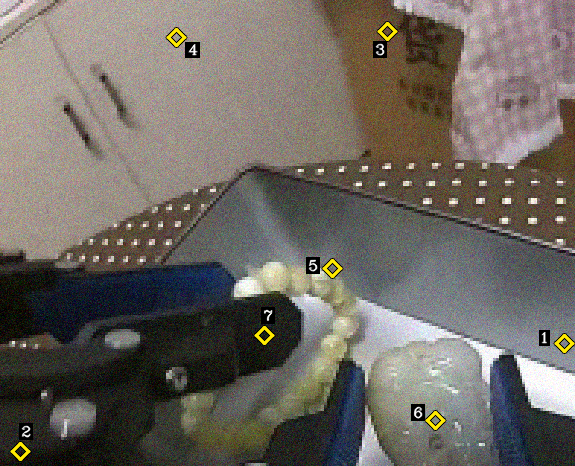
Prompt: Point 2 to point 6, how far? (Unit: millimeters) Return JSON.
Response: {"answer_mm": 85}

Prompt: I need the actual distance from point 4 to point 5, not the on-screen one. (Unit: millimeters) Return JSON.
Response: {"answer_mm": 740}

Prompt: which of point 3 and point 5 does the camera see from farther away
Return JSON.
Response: {"answer": "point 3"}

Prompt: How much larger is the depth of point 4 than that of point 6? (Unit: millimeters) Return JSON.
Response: {"answer_mm": 716}

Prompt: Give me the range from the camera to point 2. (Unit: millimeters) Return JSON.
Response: {"answer_mm": 57}

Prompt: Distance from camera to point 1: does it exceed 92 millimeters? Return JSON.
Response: {"answer": true}

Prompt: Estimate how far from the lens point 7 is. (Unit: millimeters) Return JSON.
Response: {"answer_mm": 125}

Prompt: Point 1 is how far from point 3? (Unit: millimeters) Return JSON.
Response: {"answer_mm": 877}

